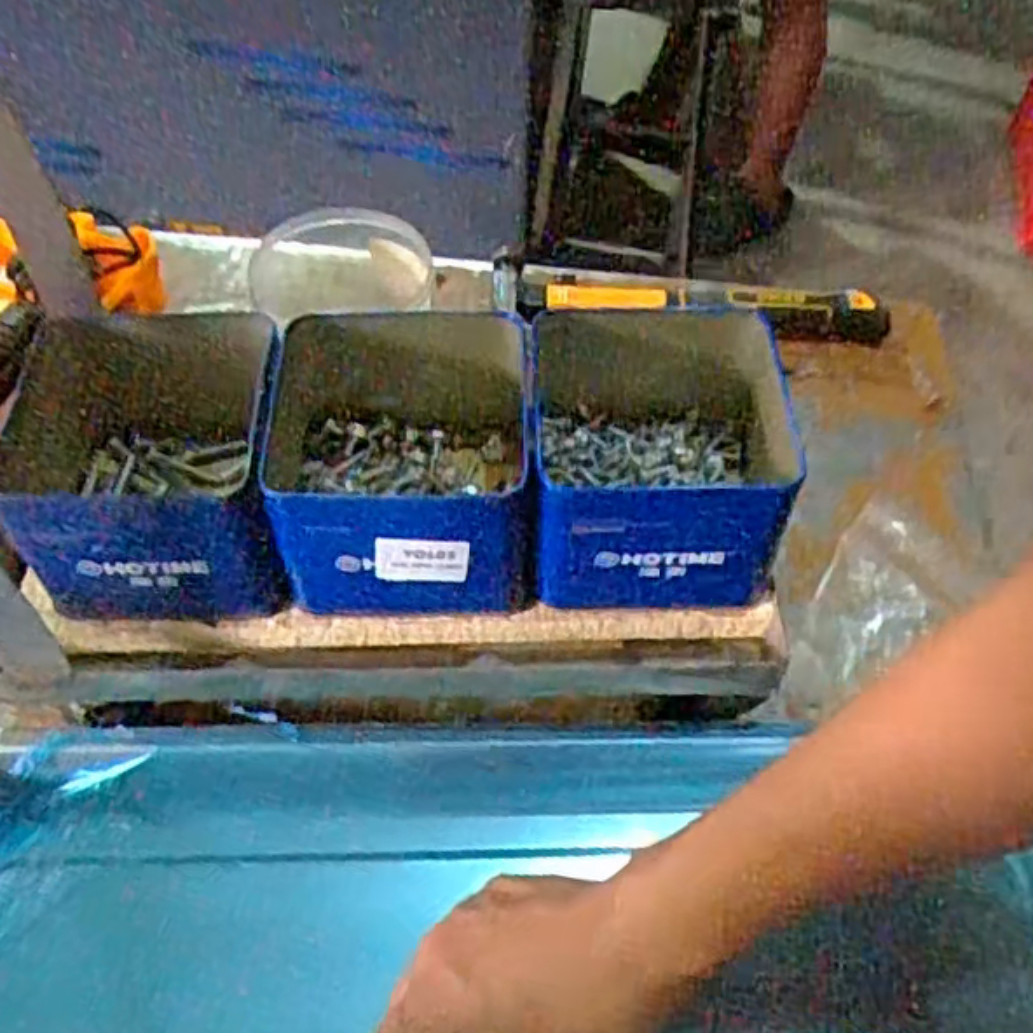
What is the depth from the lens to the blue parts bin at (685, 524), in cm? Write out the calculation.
Edges: (669, 308), (669, 608)
True size across the line of sight ≈ 14.2 cm
Apparent size = 608 − 308 = 300 px
Focal length ≈ 1020 px
Distance from the camera = focal length × true size ÷ apparent size = 1020 × 14.2 ÷ 300 = 48.3 cm
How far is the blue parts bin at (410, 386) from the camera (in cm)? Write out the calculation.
Edges: (398, 313), (398, 614)
True size across the line of sight ≈ 14.3 cm
Apparent size = 614 − 313 = 301 px
Distance from the camera = focal length × true size ÷ apparent size = 1020 × 14.3 ÷ 301 = 48.5 cm
